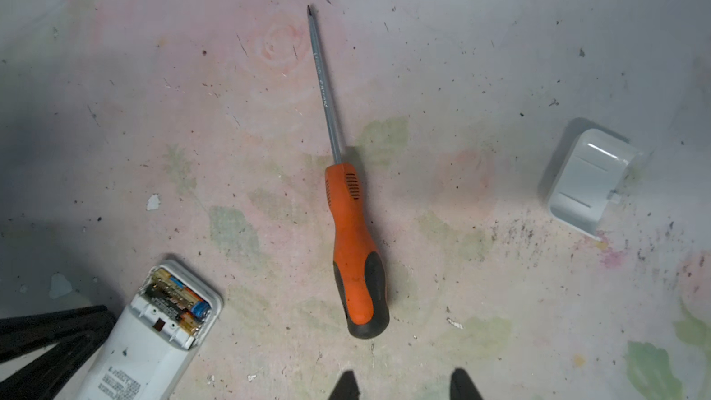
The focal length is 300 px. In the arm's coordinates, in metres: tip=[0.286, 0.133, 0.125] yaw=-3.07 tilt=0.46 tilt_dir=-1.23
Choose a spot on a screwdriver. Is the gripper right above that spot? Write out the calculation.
Screwdriver: at (357, 267)
Going straight down, the gripper lands at: (418, 288)
Gap right in the picture ≈ -0.034 m
Gap up in the picture ≈ 0.018 m
Picture right, in the arm's axes = (cos(yaw), sin(yaw)) = (cos(-3.07), sin(-3.07)) = (-0.997, -0.072)
Picture up, in the arm's axes = (-sin(yaw), cos(yaw)) = (0.072, -0.997)
Move = gap right × picture right + gap up × picture up = -0.034 × (-0.997, -0.072) + 0.018 × (0.072, -0.997) = (0.035, -0.015) m
Goal = tip + move = (0.286, 0.133) + (0.035, -0.015) = (0.321, 0.118) m
Distance to move = √(0.035² + (-0.015)²) = 0.038 m
Lined up (within 0.02 m)? 0.038 ≥ 0.02, so no
